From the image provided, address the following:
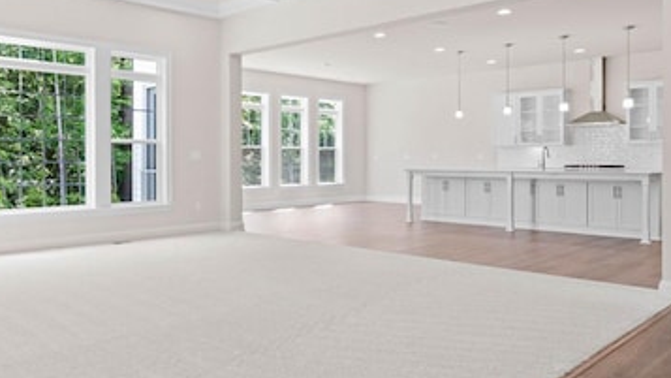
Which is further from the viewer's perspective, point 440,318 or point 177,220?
point 177,220

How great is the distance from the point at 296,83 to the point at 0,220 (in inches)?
295

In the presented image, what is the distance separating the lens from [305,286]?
480cm

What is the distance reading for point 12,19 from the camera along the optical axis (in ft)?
19.0

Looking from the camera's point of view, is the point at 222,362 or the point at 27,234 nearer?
the point at 222,362

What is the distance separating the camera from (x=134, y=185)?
7.33 meters

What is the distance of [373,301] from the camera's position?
438 centimetres

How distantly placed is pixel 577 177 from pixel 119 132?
6.01 m

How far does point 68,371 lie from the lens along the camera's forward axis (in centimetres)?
281

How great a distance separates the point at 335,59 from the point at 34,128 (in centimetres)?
554

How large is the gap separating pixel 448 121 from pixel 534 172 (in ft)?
14.1

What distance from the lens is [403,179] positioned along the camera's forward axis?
1386 cm

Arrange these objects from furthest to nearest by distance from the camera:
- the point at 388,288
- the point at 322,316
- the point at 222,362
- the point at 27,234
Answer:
1. the point at 27,234
2. the point at 388,288
3. the point at 322,316
4. the point at 222,362

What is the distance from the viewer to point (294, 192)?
41.0ft

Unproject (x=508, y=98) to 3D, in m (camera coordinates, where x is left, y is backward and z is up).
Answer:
(-3.18, -11.76, 1.72)

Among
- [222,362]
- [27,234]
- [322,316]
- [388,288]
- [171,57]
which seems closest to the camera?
[222,362]

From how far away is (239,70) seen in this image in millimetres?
8066

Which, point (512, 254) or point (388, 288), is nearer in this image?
point (388, 288)

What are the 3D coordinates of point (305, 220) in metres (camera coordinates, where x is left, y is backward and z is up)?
(0.51, -9.71, -0.50)

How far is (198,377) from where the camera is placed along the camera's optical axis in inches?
111

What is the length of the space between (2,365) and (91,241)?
3921 mm

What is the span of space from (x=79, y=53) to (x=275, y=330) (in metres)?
4.68

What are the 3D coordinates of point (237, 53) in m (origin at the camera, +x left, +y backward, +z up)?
(1.31, -7.80, 1.81)
